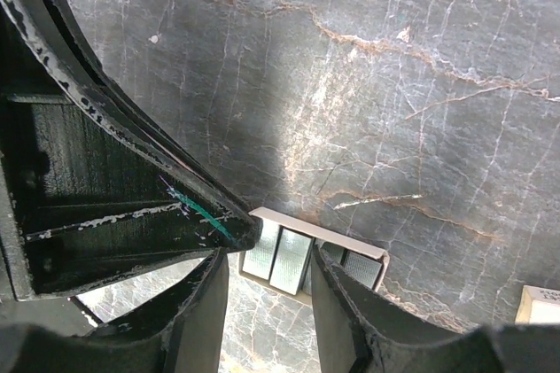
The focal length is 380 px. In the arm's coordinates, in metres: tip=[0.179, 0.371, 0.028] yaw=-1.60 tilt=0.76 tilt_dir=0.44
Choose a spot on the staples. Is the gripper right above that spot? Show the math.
Staples: at (288, 257)
Spot straight below the gripper: (282, 246)
Gap right in the image ≈ 0.002 m
Gap up in the image ≈ -0.005 m
Image right, in the arm's axes = (cos(yaw), sin(yaw)) = (cos(-1.60), sin(-1.60)) = (-0.029, -1.000)
Image up, in the arm's axes = (-sin(yaw), cos(yaw)) = (1.000, -0.029)
Move = gap right × image right + gap up × image up = 0.002 × (-0.029, -1.000) + (-0.005) × (1.000, -0.029) = (-0.005, -0.002) m
New position = tip + move = (0.179, 0.371) + (-0.005, -0.002) = (0.174, 0.369) m
Distance to move = √((-0.005)² + (-0.002)²) = 0.005 m
Lined up (within 0.02 m)? 0.005 < 0.02, so yes
